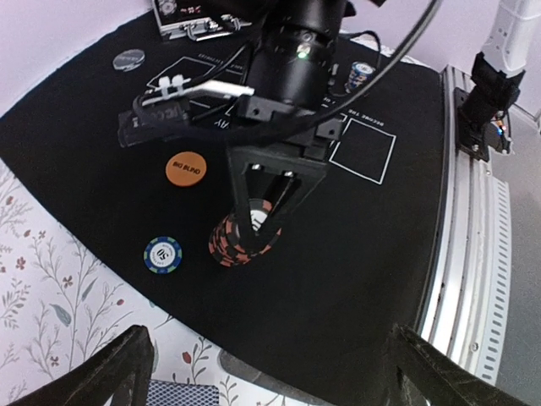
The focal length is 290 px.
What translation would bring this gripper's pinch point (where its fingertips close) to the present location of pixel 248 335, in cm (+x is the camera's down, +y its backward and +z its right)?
(7.0, -14.5, -1.8)

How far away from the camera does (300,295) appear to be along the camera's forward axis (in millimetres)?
261

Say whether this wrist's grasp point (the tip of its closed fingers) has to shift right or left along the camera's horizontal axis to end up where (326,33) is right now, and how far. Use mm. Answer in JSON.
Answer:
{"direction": "right", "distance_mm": 38}

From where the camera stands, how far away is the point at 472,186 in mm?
356

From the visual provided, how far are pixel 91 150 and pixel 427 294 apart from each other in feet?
1.467

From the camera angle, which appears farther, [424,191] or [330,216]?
[424,191]

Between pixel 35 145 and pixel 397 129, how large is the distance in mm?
548

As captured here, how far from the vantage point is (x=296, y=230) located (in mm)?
297

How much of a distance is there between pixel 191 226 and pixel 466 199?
364 millimetres

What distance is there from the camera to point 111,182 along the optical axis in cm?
31.0

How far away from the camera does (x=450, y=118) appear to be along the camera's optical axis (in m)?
0.432

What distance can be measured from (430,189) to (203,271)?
0.969 ft

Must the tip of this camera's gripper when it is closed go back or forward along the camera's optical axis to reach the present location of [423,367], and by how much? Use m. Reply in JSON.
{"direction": "back", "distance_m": 0.029}

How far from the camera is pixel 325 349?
0.234 metres

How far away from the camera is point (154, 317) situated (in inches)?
9.47

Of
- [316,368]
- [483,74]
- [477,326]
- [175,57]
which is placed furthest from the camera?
[175,57]

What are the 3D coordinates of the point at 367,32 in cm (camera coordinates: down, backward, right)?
(-37.2, -54.5, 22.1)

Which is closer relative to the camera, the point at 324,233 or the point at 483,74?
the point at 324,233

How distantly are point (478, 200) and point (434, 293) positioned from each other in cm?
17.3

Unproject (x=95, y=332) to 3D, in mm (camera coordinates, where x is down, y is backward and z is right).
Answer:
(129, -224, -168)

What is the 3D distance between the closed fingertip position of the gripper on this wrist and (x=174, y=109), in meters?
0.147

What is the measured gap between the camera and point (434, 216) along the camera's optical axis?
1.031 ft

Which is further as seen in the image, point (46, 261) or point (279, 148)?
point (46, 261)

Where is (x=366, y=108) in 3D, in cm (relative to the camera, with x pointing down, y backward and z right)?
(-13.9, -41.3, 15.1)

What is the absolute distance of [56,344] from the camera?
8.25 inches

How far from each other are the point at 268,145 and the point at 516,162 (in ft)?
1.703

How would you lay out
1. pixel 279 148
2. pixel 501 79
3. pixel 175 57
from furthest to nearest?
pixel 175 57
pixel 501 79
pixel 279 148
